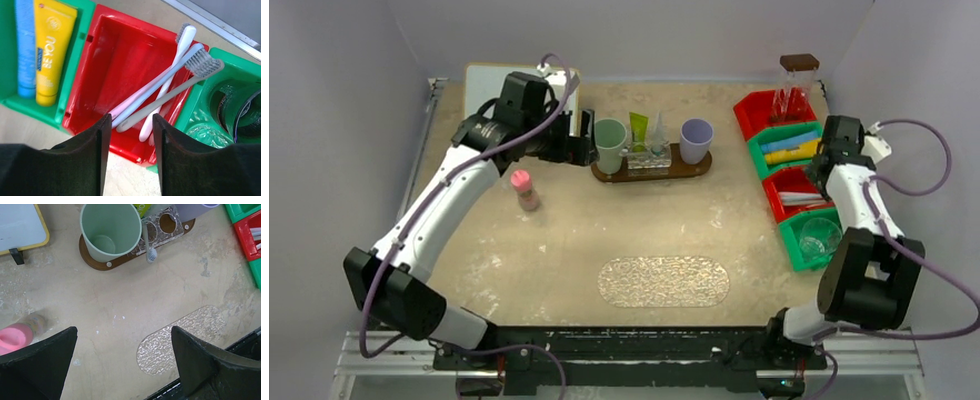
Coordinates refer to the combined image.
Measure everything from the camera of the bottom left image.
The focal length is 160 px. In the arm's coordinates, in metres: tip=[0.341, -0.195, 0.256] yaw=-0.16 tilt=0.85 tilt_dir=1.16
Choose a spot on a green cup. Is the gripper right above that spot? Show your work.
Green cup: pixel (107, 232)
Where the gripper would land: (100, 312)
Gap right in the picture ≈ 0.008 m
Gap up in the picture ≈ 0.167 m
Picture right, in the arm's axes = (cos(yaw), sin(yaw)) = (cos(-0.16), sin(-0.16)) = (0.987, -0.159)
Picture up, in the arm's axes = (-sin(yaw), cos(yaw)) = (0.159, 0.987)
Move = gap right × picture right + gap up × picture up = 0.008 × (0.987, -0.159) + 0.167 × (0.159, 0.987) = (0.034, 0.164) m
Target = tip + move = (0.341, -0.195) + (0.034, 0.164) = (0.375, -0.031) m
Length of the move = √(0.034² + 0.164²) = 0.167 m
Lined up (within 0.02 m)? 0.167 ≥ 0.02, so no
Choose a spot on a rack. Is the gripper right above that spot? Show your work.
Rack: pixel (160, 228)
Where the gripper would land: (100, 312)
Gap right in the picture ≈ 0.098 m
Gap up in the picture ≈ 0.162 m
Picture right, in the arm's axes = (cos(yaw), sin(yaw)) = (cos(-0.16), sin(-0.16)) = (0.987, -0.159)
Picture up, in the arm's axes = (-sin(yaw), cos(yaw)) = (0.159, 0.987)
Move = gap right × picture right + gap up × picture up = 0.098 × (0.987, -0.159) + 0.162 × (0.159, 0.987) = (0.122, 0.144) m
Target = tip + move = (0.341, -0.195) + (0.122, 0.144) = (0.463, -0.051) m
Length of the move = √(0.122² + 0.144²) = 0.189 m
Lined up (within 0.02 m)? 0.189 ≥ 0.02, so no
